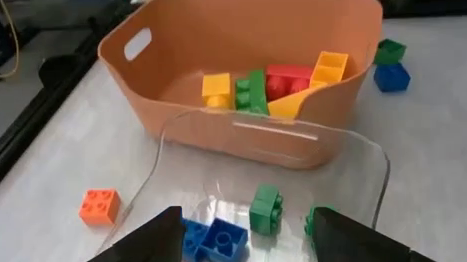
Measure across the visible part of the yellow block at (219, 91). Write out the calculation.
Actual size ~ 3.3 cm
Edge pixels: (202, 91), (230, 91)
Size in the image = 230 - 202 = 28 px
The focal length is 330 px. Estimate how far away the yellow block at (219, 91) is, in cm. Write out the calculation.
Depth = focal length * actual size / size in the image = 330 * 3.3 / 28 = 38.9 cm
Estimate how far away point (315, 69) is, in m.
0.375
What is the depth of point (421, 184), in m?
0.320
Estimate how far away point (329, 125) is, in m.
0.307
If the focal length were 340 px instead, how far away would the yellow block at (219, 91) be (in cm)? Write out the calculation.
Depth = focal length * actual size / size in the image = 340 * 3.3 / 28 = 40.1 cm
